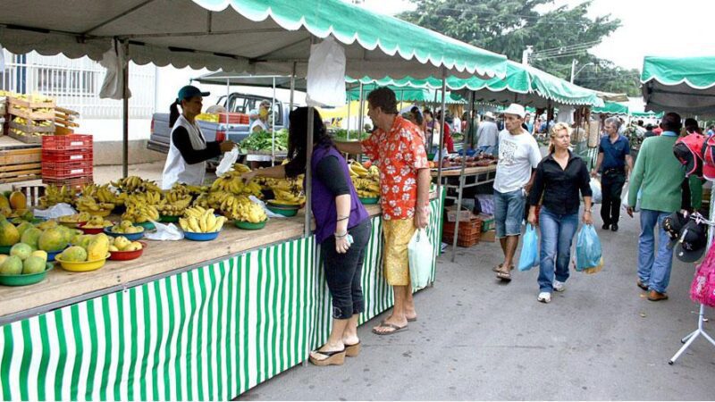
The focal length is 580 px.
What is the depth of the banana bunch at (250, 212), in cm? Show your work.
Edges: (232, 211), (265, 211)
True size: about 22.9 cm
Size in pixels = 265 - 232 = 33 px
Distance from the camera = focal length * true size / size in pixels = 580 * 22.9 / 33 = 402.5 cm
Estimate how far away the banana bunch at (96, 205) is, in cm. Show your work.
Edges: (75, 202), (113, 208)
True size: about 26.3 cm
Size in pixels = sqrt((113 - 75)^2 + (208 - 202)^2) = 38 px
Distance from the camera = focal length * true size / size in pixels = 580 * 26.3 / 38 = 401.4 cm
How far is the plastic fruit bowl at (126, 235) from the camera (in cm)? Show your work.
Edges: (104, 231), (144, 236)
True size: about 23.1 cm
Size in pixels = sqrt((144 - 104)^2 + (236 - 231)^2) = 40 px
Distance from the camera = focal length * true size / size in pixels = 580 * 23.1 / 40 = 334.9 cm
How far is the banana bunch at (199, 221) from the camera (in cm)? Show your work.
Edges: (179, 217), (226, 221)
True size: about 29.0 cm
Size in pixels = sqrt((226 - 179)^2 + (221 - 217)^2) = 47 px
Distance from the camera = focal length * true size / size in pixels = 580 * 29.0 / 47 = 357.9 cm
